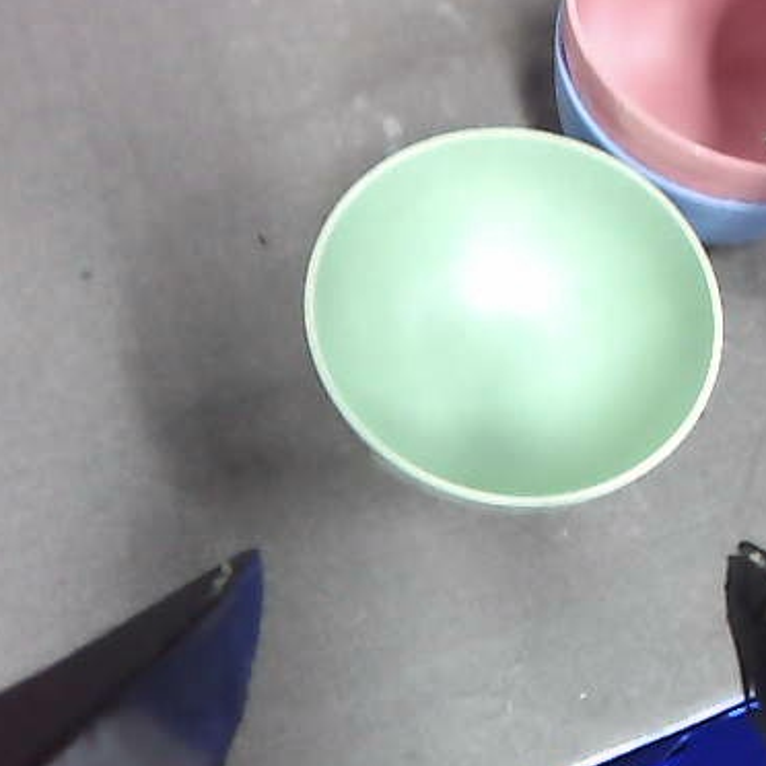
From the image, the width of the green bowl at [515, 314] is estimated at 14.6 centimetres.
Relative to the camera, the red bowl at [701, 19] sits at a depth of 43.6 centimetres.
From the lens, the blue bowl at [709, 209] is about 36.2 centimetres away.
